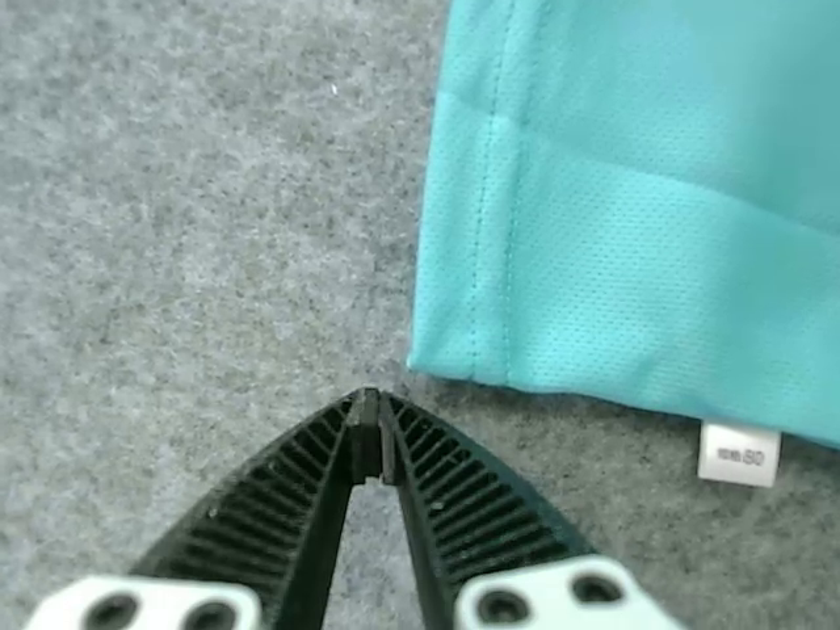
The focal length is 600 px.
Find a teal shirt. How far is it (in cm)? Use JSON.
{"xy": [631, 226], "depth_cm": 11.5}
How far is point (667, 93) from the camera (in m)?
0.115
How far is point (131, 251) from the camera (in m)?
0.137
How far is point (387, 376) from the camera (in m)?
0.132
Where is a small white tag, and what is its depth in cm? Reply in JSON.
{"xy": [736, 453], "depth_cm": 12.0}
